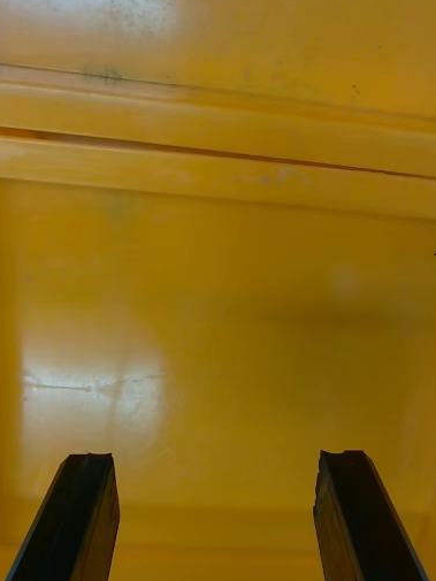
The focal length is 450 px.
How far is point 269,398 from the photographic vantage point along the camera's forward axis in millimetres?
285

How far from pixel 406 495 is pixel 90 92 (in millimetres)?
325

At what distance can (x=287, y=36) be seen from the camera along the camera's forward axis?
19.7 centimetres

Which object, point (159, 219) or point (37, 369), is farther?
point (37, 369)

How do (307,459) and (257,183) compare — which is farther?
(307,459)

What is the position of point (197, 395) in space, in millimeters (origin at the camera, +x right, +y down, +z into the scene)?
(-13, 63, 281)

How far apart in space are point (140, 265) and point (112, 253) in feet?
0.053

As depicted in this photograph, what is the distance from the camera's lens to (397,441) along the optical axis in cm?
30.3

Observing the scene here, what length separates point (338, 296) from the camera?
256 millimetres

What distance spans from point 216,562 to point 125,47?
334mm

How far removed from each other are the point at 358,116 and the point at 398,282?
3.77 inches

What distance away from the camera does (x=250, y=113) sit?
151 millimetres

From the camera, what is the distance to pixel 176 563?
1.084 feet

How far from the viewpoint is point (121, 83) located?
0.201 metres

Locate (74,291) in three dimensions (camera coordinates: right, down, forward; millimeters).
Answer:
(-79, 0, 248)

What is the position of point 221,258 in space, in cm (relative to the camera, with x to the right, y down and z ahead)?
(0.2, -1.8, 24.3)

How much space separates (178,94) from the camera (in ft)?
0.667

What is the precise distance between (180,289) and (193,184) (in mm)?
97

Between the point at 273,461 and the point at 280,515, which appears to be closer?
the point at 273,461

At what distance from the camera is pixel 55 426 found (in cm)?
28.8

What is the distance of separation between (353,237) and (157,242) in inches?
4.13

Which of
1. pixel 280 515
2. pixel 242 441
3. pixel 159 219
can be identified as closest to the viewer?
pixel 159 219

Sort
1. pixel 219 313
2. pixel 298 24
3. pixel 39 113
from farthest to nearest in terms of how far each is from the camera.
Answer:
1. pixel 219 313
2. pixel 298 24
3. pixel 39 113
